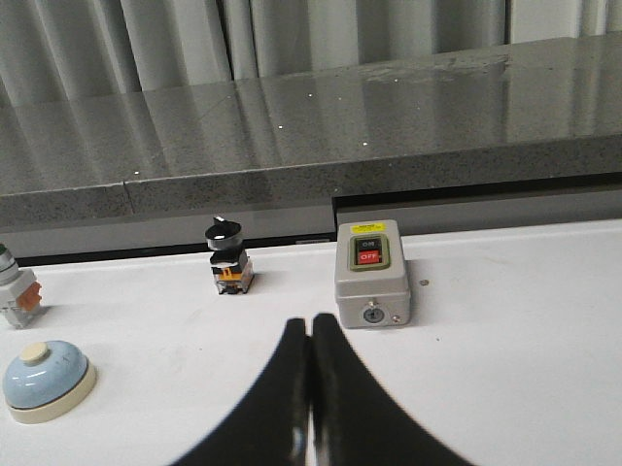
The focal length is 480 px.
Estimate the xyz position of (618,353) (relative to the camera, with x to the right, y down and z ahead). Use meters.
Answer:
(0.214, 0.091, 0.332)

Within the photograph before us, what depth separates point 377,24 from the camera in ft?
3.390

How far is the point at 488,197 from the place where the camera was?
0.499 m

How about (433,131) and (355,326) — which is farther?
(433,131)

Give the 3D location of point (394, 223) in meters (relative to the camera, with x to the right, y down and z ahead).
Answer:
(0.080, 0.002, 0.443)

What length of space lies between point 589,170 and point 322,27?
72.8 cm

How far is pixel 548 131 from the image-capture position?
1.553ft

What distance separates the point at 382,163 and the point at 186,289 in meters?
0.235

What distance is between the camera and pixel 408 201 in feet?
1.684

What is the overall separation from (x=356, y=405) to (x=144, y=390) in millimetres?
335

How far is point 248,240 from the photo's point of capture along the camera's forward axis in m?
0.553

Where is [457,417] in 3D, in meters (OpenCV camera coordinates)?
(0.094, 0.124, 0.305)

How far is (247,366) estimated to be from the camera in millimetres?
375

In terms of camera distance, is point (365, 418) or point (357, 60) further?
point (357, 60)

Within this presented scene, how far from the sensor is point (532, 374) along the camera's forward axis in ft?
1.073

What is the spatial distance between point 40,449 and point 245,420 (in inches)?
13.18

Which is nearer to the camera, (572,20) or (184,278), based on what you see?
(184,278)

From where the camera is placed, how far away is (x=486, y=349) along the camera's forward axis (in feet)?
1.164

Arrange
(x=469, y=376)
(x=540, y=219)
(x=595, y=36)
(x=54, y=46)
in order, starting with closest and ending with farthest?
(x=469, y=376)
(x=540, y=219)
(x=595, y=36)
(x=54, y=46)

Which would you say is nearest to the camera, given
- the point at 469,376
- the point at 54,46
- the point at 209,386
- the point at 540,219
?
the point at 469,376

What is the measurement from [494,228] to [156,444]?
38.1 cm

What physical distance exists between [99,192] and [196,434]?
0.305 meters

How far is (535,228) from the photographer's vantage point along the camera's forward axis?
1.625ft
